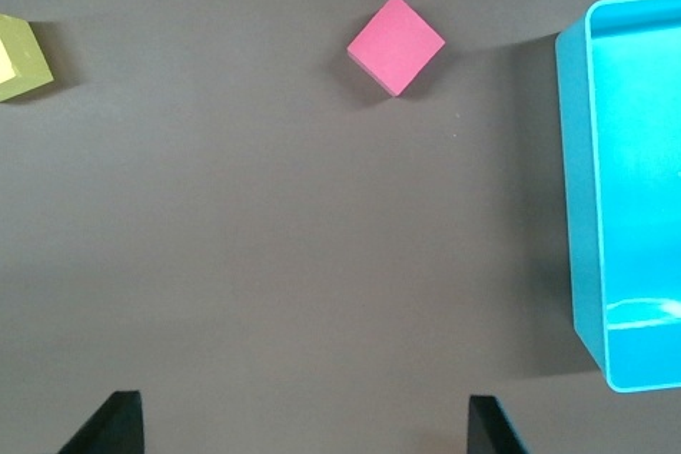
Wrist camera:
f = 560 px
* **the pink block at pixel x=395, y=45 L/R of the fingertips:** right
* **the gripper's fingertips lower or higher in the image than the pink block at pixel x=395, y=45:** lower
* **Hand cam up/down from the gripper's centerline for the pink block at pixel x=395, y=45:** up
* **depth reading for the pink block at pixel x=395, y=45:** 0.47 metres
